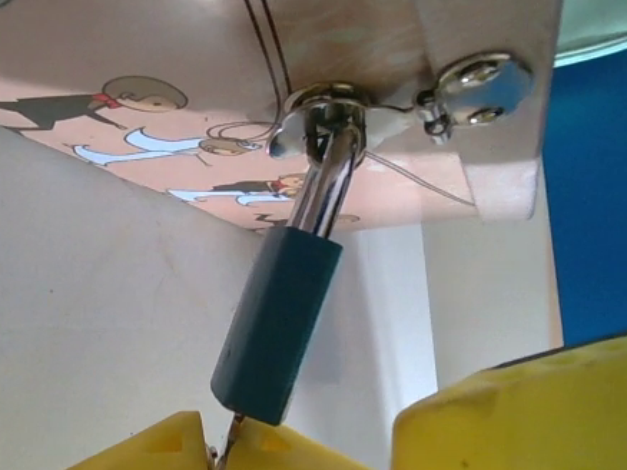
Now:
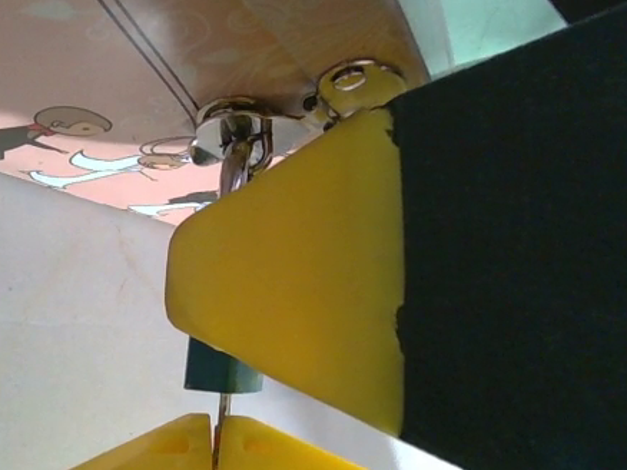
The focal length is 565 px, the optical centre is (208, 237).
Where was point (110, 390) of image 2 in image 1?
[144, 398]
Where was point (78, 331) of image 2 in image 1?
[115, 335]
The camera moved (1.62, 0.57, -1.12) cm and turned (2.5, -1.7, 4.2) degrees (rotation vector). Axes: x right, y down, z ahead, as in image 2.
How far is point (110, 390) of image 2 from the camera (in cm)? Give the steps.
In image 1: (144, 398)
Lens distortion: small
Without the rotation = (144, 398) rotated by (-2.5, 1.7, -4.2) degrees = (173, 428)
Parallax in x = 173 - 110 = 63 px
Pixels from centre = 173 - 208 = -35 px
Depth = (focal length * move right - pixels from centre * move ahead) / parallax = (565 * 1.62 - (-35) * (-1.12)) / 63 = (915.3 - 39.2) / 63 = 876.1 / 63 = 13.9 cm
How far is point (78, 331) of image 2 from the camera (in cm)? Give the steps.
In image 1: (115, 335)
Lens distortion: small
Without the rotation = (115, 335) rotated by (-2.5, 1.7, -4.2) degrees = (140, 366)
Parallax in x = 140 - 78 = 62 px
Pixels from centre = 140 - 208 = -68 px
Depth = (focal length * move right - pixels from centre * move ahead) / parallax = (565 * 1.62 - (-68) * (-1.12)) / 62 = (915.3 - 76.16) / 62 = 839.14 / 62 = 13.5 cm
